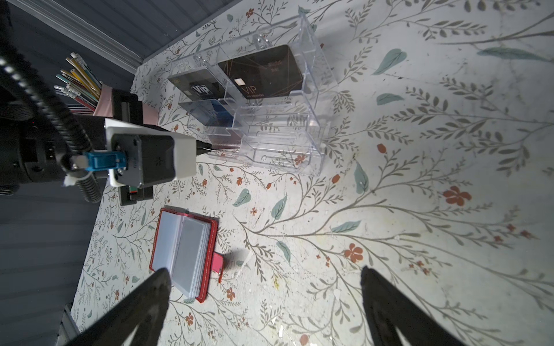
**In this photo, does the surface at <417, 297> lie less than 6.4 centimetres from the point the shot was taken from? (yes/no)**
no

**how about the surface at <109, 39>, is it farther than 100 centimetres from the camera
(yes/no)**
no

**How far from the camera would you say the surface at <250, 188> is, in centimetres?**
roughly 26.8 centimetres

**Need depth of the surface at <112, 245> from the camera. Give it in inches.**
roughly 18.3 inches

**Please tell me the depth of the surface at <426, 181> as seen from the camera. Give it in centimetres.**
roughly 16.4 centimetres

